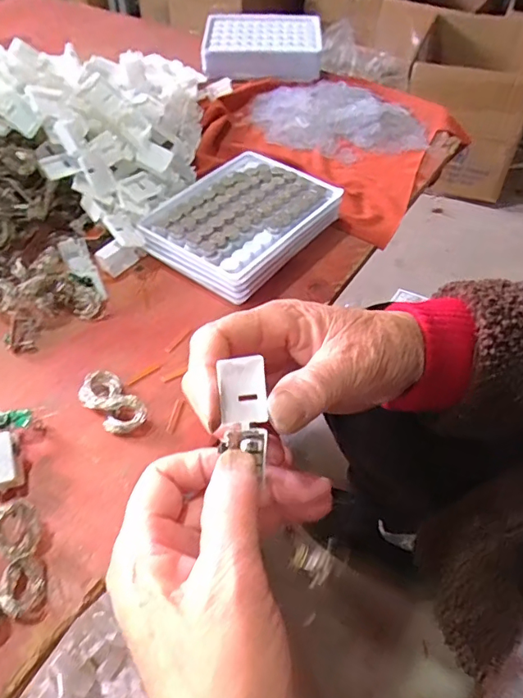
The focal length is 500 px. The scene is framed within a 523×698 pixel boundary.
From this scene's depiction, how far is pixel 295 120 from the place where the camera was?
0.490 metres

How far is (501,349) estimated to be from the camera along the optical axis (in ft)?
0.871

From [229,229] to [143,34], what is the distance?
0.477 metres

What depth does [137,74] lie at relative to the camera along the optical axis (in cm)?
41.0

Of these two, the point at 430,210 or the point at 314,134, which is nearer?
the point at 314,134

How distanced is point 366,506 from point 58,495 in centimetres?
54.9

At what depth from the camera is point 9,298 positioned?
0.313 m

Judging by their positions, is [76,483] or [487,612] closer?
[76,483]

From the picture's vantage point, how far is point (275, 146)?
474 mm

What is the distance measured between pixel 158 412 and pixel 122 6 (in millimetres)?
2282

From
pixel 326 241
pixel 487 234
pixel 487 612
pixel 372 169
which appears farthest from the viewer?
pixel 487 234

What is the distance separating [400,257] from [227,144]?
2.591 feet

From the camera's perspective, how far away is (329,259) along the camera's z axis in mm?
375

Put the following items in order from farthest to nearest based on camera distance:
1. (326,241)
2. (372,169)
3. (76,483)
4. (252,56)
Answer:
(252,56) > (372,169) > (326,241) > (76,483)

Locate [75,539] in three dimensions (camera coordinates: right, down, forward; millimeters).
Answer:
(-88, 90, 238)

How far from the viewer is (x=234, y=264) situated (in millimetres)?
329

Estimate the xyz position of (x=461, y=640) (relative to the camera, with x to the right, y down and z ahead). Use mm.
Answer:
(125, 183, 315)

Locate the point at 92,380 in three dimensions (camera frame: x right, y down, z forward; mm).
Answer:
(-97, 18, 286)

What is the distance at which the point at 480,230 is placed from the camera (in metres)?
1.281

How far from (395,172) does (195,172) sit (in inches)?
7.15

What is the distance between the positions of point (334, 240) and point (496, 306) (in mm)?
148

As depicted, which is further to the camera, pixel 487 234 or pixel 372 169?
pixel 487 234

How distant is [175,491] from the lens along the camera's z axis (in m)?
0.208
